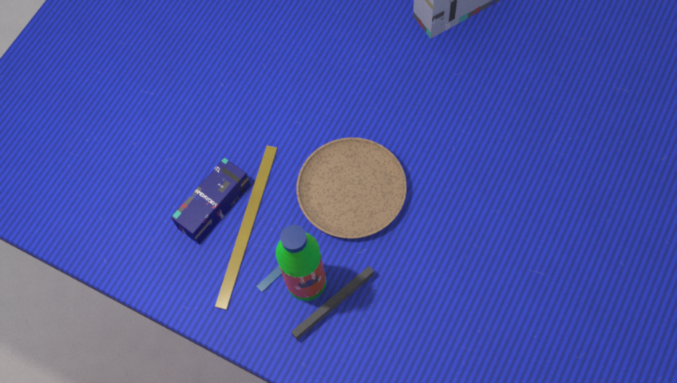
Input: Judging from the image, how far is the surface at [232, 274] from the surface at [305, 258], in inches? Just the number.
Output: 7
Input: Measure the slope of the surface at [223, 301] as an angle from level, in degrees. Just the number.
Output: 1
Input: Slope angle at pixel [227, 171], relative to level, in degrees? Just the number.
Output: 0
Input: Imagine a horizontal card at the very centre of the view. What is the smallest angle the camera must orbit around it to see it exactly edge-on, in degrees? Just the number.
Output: 66
